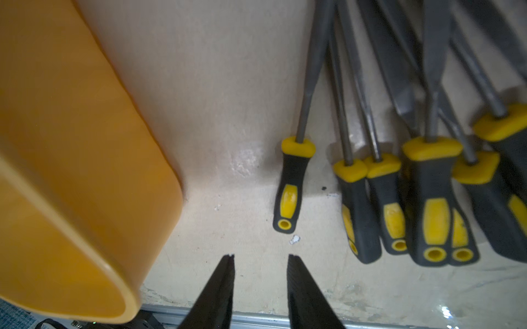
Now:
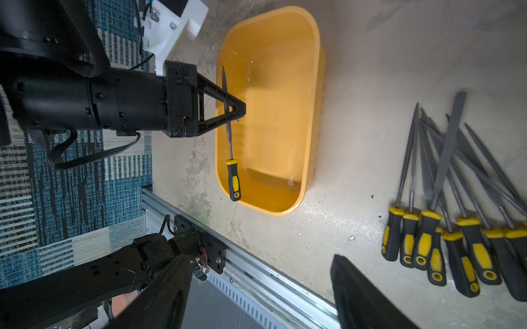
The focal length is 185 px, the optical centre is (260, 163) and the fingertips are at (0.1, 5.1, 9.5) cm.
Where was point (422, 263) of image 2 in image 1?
[439, 257]
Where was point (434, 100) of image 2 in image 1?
out of view
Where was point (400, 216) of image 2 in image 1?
[361, 180]
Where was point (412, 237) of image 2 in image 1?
[399, 207]
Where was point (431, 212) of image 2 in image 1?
[427, 144]
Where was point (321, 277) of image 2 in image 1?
[281, 299]
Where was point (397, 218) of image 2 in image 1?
[358, 187]
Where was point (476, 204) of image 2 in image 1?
[521, 66]
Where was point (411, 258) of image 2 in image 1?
[411, 250]
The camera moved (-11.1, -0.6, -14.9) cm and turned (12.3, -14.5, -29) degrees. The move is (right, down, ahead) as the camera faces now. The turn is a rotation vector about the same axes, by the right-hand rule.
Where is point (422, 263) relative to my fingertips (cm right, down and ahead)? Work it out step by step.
Same point in image 1: (439, 257)
Lens distortion: small
Without the rotation = (439, 257) rotated by (-12.3, 14.5, 29) degrees = (493, 515)
Parallax in y = 515 - 263 = 252 px
Pixels from centre = 515 - 163 = 352 px
Depth = (focal length × move down - pixels from centre × move ahead) / parallax = (185 × (-0.6) - 352 × (-14.9)) / 252 = (-111 - (-5244.8)) / 252 = 5133.8 / 252 = 20.4 cm
Right of the camera ≈ 17.9 cm
Down from the camera ≈ 10.3 cm
From the fingertips = (right, down, depth) - fingertips = (17.9, 10.3, 20.4) - (0.1, 5.1, 9.5) = (17.8, 5.2, 10.9) cm
Is that point where the fingertips would close? no
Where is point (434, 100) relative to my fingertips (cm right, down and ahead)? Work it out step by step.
Same point in image 1: out of view, so can't triangulate
Estimated depth ≈ 20.3 cm
Right of the camera ≈ 19.1 cm
Down from the camera ≈ -6.4 cm
From the fingertips = (right, down, depth) - fingertips = (19.1, -6.4, 20.3) - (0.1, 5.1, 9.5) = (19.0, -11.5, 10.8) cm
Is that point where the fingertips would close? no
